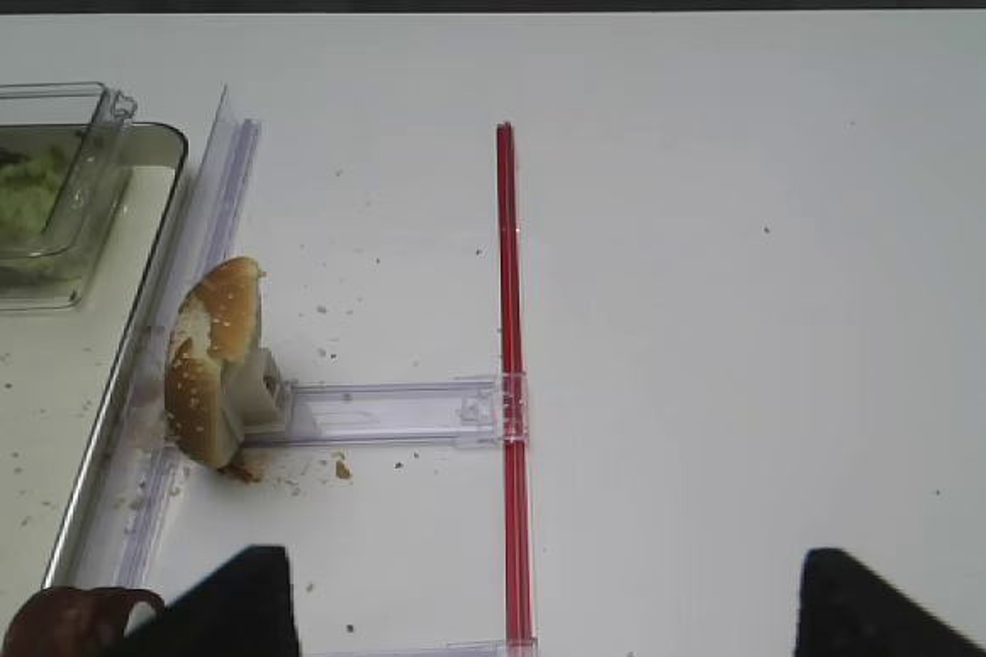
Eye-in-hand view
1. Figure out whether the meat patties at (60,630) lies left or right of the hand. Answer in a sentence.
To center on the meat patties at (60,630), the arm must translate left.
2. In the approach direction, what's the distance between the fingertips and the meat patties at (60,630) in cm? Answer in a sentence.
Counting only the direction the gripper points, the meat patties at (60,630) are ahead of the jaw tips by 12.7cm.
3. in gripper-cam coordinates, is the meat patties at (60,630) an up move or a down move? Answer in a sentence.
From the wrist cam's viewpoint, getting the tool on the meat patties at (60,630) means going down.
